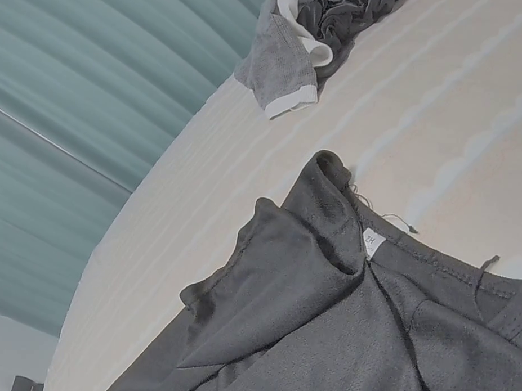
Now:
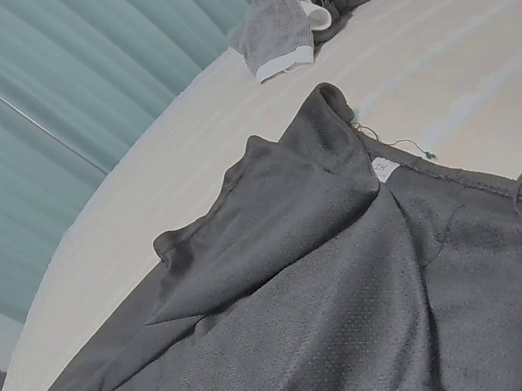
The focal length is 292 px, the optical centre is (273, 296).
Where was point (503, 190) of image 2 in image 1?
[467, 278]
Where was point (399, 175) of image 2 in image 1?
[384, 250]
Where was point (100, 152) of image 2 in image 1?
[121, 170]
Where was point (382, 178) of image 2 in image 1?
[370, 253]
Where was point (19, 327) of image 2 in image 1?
[53, 341]
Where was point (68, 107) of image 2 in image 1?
[88, 130]
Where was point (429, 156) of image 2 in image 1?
[412, 231]
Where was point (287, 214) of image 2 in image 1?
[291, 285]
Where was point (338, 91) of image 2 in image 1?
[334, 156]
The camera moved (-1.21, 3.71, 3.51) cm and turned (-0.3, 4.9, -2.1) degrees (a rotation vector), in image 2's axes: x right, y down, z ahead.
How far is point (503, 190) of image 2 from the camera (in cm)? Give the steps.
Same point in image 1: (467, 278)
Lens distortion: too large to triangulate
Depth ~ 9.6 cm
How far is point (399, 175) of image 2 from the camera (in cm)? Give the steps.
Same point in image 1: (384, 250)
Lens distortion: too large to triangulate
Depth ~ 13.8 cm
